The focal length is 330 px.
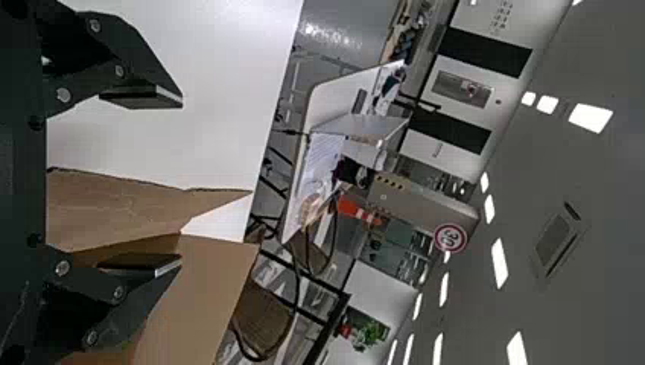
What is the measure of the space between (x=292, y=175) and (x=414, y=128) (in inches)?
367.67

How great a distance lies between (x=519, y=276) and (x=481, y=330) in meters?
1.076

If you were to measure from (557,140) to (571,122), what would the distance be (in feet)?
1.166

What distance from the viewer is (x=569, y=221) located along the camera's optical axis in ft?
11.812

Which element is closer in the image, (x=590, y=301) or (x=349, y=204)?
(x=590, y=301)

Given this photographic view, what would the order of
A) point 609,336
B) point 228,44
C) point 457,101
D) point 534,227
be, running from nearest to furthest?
point 228,44 → point 609,336 → point 534,227 → point 457,101

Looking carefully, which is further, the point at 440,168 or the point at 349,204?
the point at 440,168

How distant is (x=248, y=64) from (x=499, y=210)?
6.944 m

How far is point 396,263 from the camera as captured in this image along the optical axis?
34.392ft

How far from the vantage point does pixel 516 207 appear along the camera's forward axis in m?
5.548

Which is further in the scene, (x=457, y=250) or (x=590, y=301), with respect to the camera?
(x=457, y=250)

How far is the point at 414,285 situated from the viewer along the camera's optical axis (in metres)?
10.384

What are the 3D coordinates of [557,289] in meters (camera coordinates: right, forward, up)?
(2.362, 3.282, -1.094)

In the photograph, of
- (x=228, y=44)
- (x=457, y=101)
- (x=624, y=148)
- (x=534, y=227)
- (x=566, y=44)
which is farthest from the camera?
(x=457, y=101)

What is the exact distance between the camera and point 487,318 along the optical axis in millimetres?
4686

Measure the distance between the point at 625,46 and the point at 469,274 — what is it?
174.36 inches

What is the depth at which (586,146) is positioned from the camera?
400.8 cm

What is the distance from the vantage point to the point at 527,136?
22.292ft

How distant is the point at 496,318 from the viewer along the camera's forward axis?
14.396ft

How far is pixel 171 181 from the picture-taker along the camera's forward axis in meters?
0.388

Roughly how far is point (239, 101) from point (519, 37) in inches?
402.92

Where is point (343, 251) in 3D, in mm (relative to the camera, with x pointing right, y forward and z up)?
(646, 10557, -2257)

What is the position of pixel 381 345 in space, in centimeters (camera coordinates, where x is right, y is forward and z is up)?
(185.2, 1043.1, -525.3)
